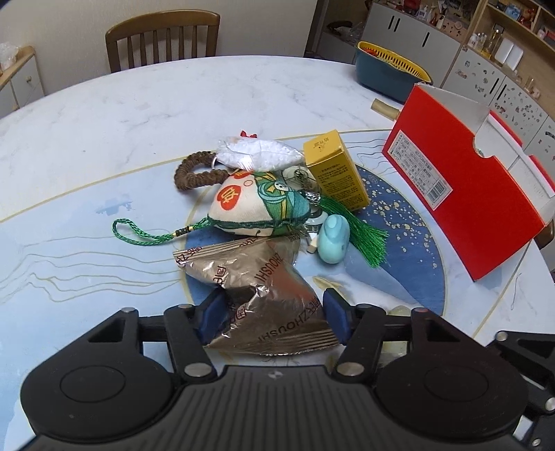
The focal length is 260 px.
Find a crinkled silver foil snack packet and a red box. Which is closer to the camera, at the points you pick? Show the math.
Crinkled silver foil snack packet: pixel (276, 314), depth ~ 12.3 cm
Red box: pixel (490, 198), depth ~ 19.0 cm
Compare the depths: 12.3 < 19.0
Closer: crinkled silver foil snack packet
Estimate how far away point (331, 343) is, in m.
0.141
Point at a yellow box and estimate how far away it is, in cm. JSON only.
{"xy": [330, 163], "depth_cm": 18.8}
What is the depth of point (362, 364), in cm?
6.1
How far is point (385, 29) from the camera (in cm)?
169.1
